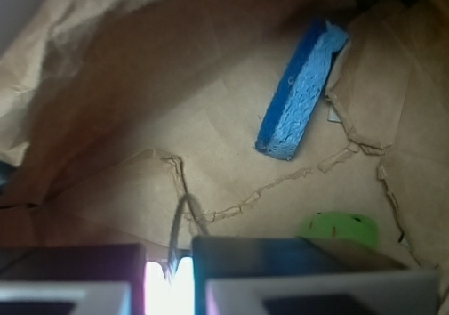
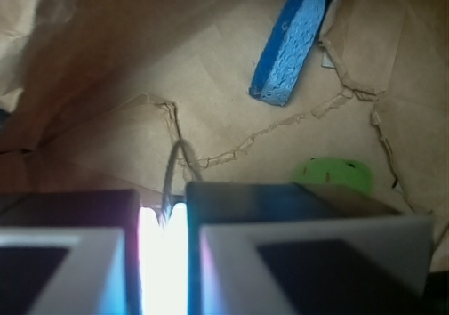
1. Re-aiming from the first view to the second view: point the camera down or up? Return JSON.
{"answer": "down"}
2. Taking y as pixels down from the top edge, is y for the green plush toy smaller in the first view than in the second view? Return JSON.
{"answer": "no"}
